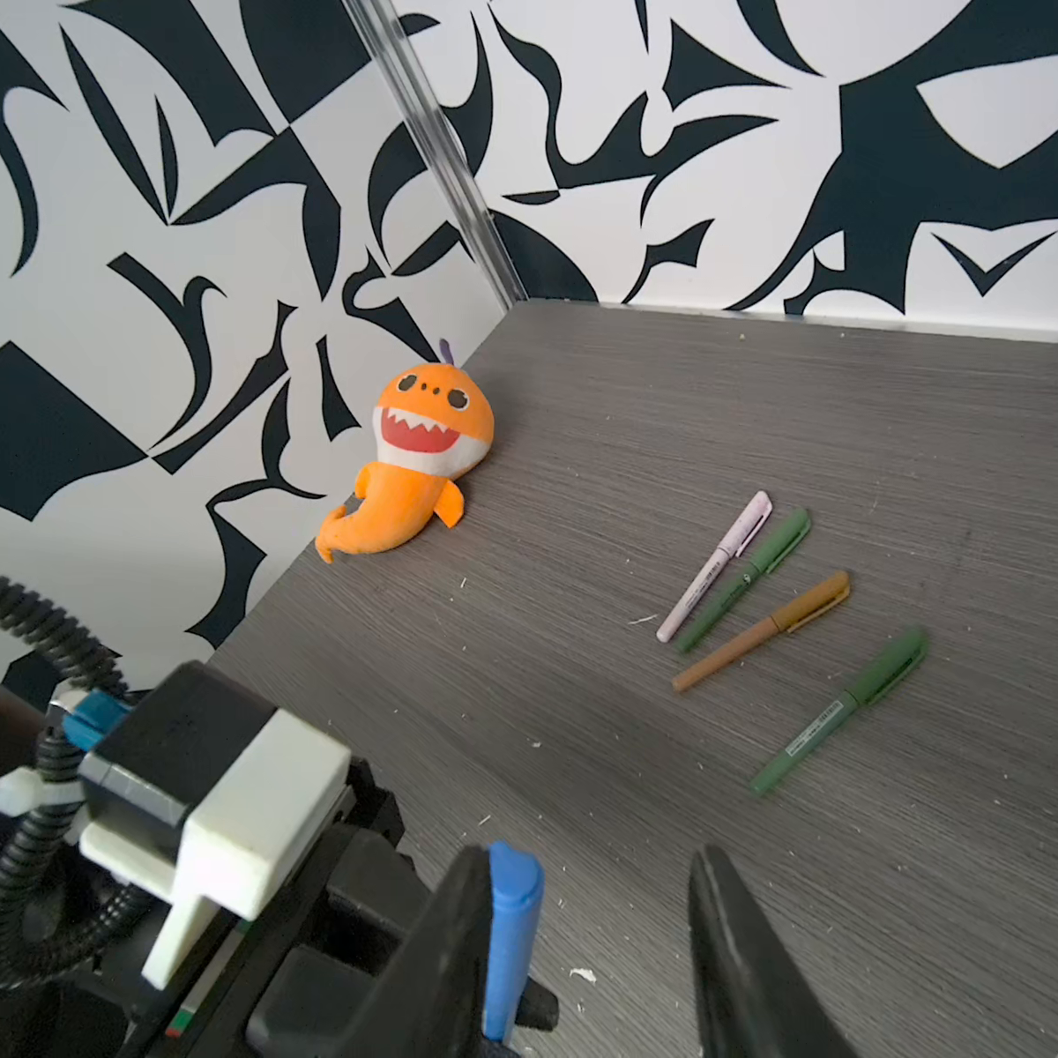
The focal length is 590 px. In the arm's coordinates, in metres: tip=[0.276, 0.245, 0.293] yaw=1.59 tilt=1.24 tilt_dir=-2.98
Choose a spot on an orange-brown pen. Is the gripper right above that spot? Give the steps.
Orange-brown pen: pixel (763, 631)
Where the gripper would land: (808, 1034)
Gap right in the image: about 0.021 m (measured in the arm's xy plane; from this camera angle, the point appears left of the landing spot)
Gap up in the image: about 0.200 m
Image right, in the arm's axes = (cos(yaw), sin(yaw)) = (cos(1.59), sin(1.59)) = (-0.019, 1.000)
Image up, in the arm's axes = (-sin(yaw), cos(yaw)) = (-1.000, -0.019)
Move = gap right * image right + gap up * image up = 0.021 * (-0.019, 1.000) + 0.200 * (-1.000, -0.019) = (-0.200, 0.017) m
New position = tip + move = (0.276, 0.245) + (-0.200, 0.017) = (0.076, 0.262) m
Length of the move = sqrt((-0.200)^2 + 0.017^2) = 0.201 m
Lined up (within 0.02 m)? 0.201 >= 0.02, so no
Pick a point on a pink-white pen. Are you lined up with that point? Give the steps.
Pink-white pen: pixel (719, 562)
Where the gripper would land: (808, 1034)
Gap right in the image: about 0.001 m
Gap up in the image: about 0.262 m
Image right, in the arm's axes = (cos(yaw), sin(yaw)) = (cos(1.59), sin(1.59)) = (-0.019, 1.000)
Image up, in the arm's axes = (-sin(yaw), cos(yaw)) = (-1.000, -0.019)
Move = gap right * image right + gap up * image up = 0.001 * (-0.019, 1.000) + 0.262 * (-1.000, -0.019) = (-0.262, -0.004) m
New position = tip + move = (0.276, 0.245) + (-0.262, -0.004) = (0.014, 0.241) m
Length of the move = sqrt((-0.262)^2 + (-0.004)^2) = 0.262 m
Lined up (within 0.02 m)? 0.262 >= 0.02, so no
